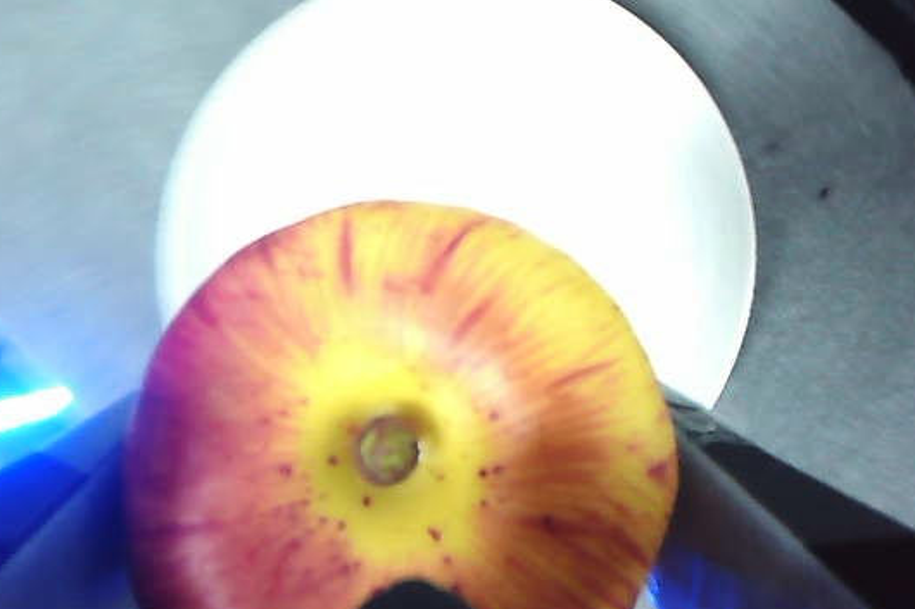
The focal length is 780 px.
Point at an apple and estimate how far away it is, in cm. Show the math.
Position in the image: (397, 394)
Edges: (132, 425), (670, 425)
Apparent span = 670 - 132 = 538 px
Physical span ≈ 6.4 cm
Depth = focal length × physical span / apparent span = 780 × 6.4 / 538 = 9.3 cm
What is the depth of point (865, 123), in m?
0.282
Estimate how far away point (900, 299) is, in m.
0.281
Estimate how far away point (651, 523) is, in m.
0.089
